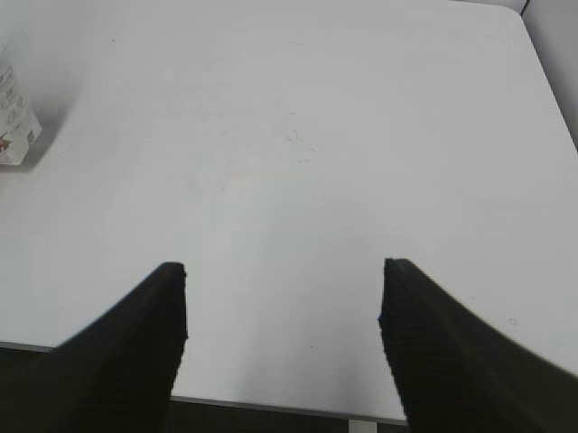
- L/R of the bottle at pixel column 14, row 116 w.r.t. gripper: Left.
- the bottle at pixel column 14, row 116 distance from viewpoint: 38.5 cm.
